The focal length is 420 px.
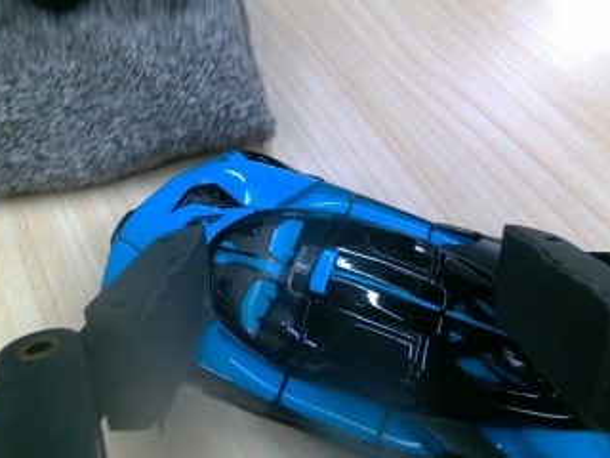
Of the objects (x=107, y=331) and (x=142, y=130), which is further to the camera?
(x=142, y=130)

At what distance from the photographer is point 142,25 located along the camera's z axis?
0.144 meters

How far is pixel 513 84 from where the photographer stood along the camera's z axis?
183 millimetres

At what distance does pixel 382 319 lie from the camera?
9.9 centimetres

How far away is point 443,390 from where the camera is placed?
9.3 cm

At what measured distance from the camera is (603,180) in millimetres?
159

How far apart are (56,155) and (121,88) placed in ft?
0.101

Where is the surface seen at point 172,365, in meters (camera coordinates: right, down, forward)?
(-0.023, 0.023, 0.072)

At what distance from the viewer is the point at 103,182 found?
0.488ft

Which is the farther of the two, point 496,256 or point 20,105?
point 20,105

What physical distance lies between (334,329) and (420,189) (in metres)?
0.075

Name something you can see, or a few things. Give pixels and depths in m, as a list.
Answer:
- cloth [92,94]: 0.141 m

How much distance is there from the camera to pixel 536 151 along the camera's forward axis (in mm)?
165

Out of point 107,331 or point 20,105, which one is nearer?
point 107,331

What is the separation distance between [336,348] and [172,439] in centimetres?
5.3

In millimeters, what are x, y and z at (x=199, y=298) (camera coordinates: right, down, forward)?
(-21, 14, 83)

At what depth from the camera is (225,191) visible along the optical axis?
12.1cm
